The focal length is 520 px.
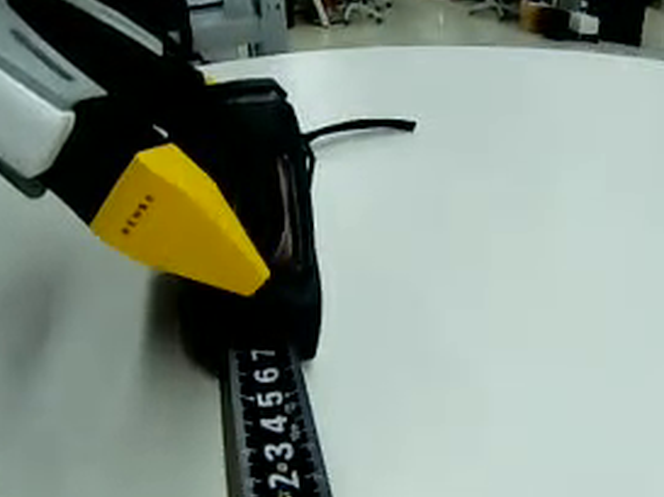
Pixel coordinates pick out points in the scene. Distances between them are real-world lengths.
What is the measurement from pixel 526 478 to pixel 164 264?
0.125 m

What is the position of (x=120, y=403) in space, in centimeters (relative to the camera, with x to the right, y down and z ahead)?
(-7.5, 5.4, 16.6)

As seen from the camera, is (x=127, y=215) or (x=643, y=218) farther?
(x=643, y=218)

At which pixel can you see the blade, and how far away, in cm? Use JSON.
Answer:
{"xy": [276, 430], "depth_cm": 13.8}

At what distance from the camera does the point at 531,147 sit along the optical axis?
0.334 m

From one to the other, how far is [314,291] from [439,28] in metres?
4.189

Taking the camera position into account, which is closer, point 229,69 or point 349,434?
point 349,434

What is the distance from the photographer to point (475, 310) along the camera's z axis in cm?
20.2

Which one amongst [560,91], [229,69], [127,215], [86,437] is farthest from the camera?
[229,69]

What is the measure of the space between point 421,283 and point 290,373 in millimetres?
80

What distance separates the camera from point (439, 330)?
194 mm

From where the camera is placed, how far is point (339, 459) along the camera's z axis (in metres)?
0.149

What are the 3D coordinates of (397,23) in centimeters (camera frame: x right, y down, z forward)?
(55.7, -187.1, 396.8)

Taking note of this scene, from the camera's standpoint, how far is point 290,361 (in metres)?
0.165

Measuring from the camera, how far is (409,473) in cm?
14.3

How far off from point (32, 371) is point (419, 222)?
191 millimetres

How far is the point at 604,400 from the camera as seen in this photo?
16.1cm

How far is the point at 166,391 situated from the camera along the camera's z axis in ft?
0.561
